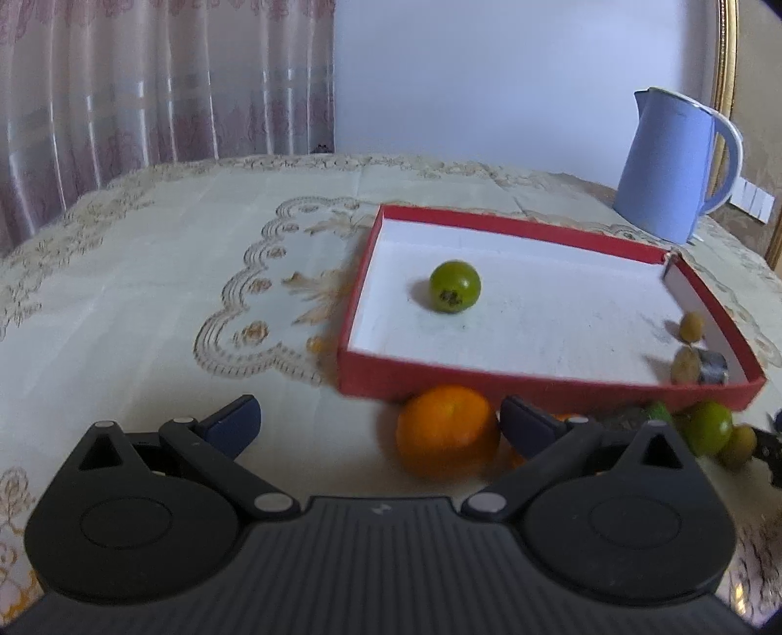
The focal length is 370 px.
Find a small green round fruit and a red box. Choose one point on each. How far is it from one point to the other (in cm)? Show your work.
Small green round fruit: pixel (454, 283), depth ≈ 22.5 cm
Red box: pixel (609, 296), depth ≈ 27.3 cm
Offset across the image ≈ 15.2 cm
Depth offset = 27.3 − 22.5 = 4.8 cm
Distance = √(offset across the image² + depth offset²) = √(15.2² + 4.8²) = 15.9 cm
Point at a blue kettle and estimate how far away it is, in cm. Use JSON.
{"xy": [661, 192], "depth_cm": 40.2}
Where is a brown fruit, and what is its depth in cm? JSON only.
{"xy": [690, 327], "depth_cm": 21.9}
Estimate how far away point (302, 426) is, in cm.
16.8
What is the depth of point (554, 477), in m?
0.067
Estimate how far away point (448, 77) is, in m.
0.961
